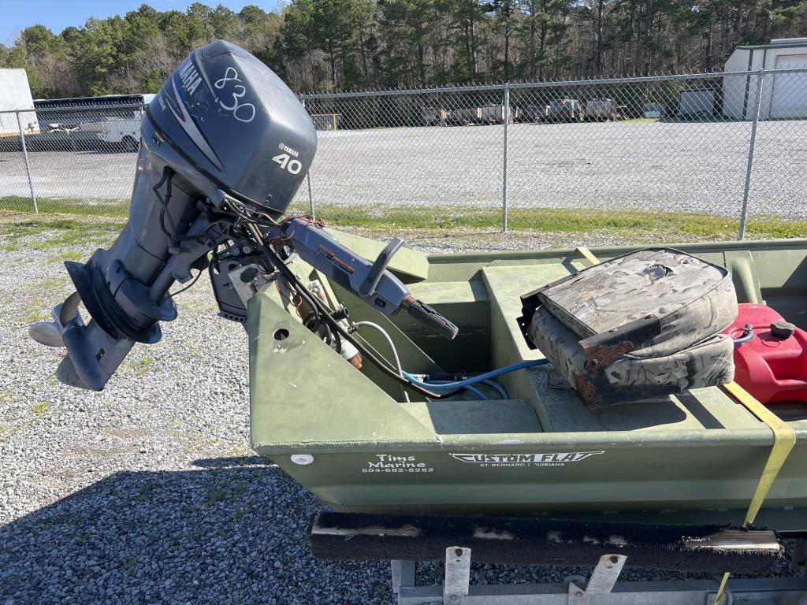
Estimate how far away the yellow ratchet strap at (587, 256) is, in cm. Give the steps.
Endpoints: (578, 246), (597, 264)
True size ≈ 14.1 cm
Apparent size = √((597 - 578)² + (264 - 246)²) = 26 px
Focal length ≈ 600 px
Depth = focal length · true size / apparent size = 600 · 14.1 / 26 = 325.4 cm
